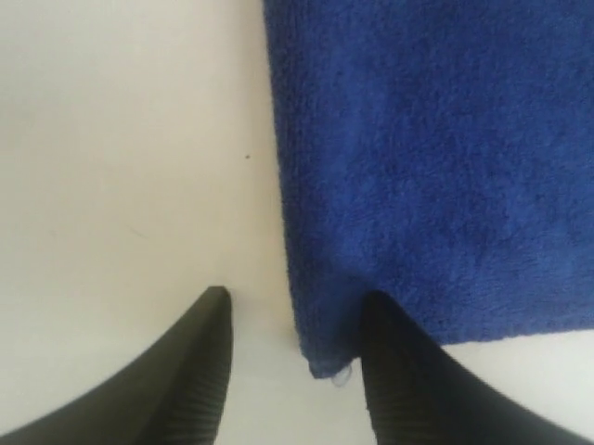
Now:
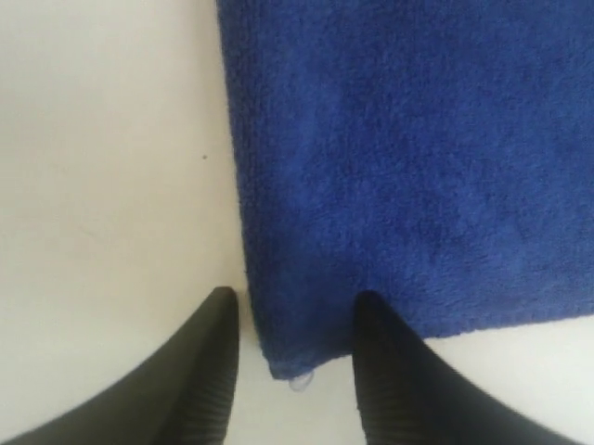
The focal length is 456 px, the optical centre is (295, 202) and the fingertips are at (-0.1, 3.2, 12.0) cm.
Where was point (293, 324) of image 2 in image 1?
[336, 324]
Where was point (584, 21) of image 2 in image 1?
out of view
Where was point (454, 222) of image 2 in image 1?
[501, 223]
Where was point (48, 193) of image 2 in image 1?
[94, 191]
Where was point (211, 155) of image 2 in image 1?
[254, 155]
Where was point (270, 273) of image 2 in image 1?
[313, 274]
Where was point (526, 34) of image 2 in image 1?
[581, 29]
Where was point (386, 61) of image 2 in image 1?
[434, 58]
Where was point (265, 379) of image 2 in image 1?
[306, 378]
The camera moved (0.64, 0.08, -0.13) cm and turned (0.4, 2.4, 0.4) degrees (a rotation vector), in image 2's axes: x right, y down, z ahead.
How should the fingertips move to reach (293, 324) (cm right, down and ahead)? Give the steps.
Match in image 1: (336, 324)
Lens distortion: small
Without the rotation = (336, 324) rotated by (-0.4, -2.4, -0.4) degrees = (318, 327)
Disparity in x = 318 − 293 = 25 px
Pixels from centre = 318 − 295 = 23 px
Depth = (focal length × move right − pixels from centre × move ahead) / disparity = (456 × 0.64 − 23 × (-0.13)) / 25 = (291.84 − (-2.99)) / 25 = 294.83 / 25 = 11.8 cm
Right of the camera = (x − centre x) × depth / focal length = (293 − 295) × 11.8 / 456 = -0.1 cm
Down from the camera = (y − centre y) × depth / focal length = (324 − 202) × 11.8 / 456 = 3.2 cm
From the fingertips = (right, down, depth) − fingertips = (-0.1, 3.2, 11.8) − (-0.1, 3.2, 12.0) = (0.0, 0.0, -0.2) cm
Between the fingers? yes
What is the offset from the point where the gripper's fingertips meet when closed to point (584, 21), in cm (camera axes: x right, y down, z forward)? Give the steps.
Match in image 1: out of view, so can't triangulate
Depth by eye ≈ 12.9 cm
Right of the camera = (x − centre x) × depth / focal length = (584 − 295) × 12.9 / 456 = 8.2 cm
Down from the camera = (y − centre y) × depth / focal length = (21 − 202) × 12.9 / 456 = -5.1 cm
From the fingertips = (right, down, depth) − fingertips = (8.2, -5.1, 12.9) − (-0.1, 3.2, 12.0) = (8.3, -8.3, 0.9) cm
Between the fingers? no
